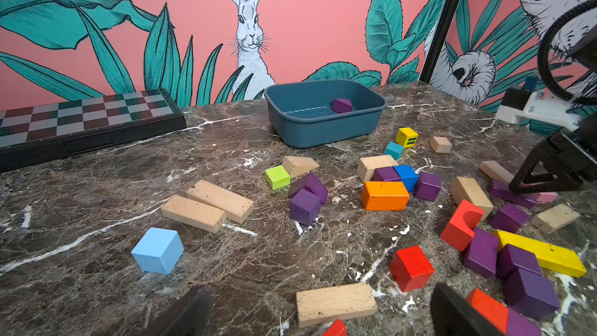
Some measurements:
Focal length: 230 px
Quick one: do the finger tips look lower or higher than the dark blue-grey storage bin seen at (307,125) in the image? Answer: lower
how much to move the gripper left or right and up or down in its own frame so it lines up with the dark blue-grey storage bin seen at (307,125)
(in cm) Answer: 2 left / 3 down
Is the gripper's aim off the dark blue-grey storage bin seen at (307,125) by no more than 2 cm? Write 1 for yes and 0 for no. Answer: 0
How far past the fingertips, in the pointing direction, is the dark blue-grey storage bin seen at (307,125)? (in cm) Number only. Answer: 32
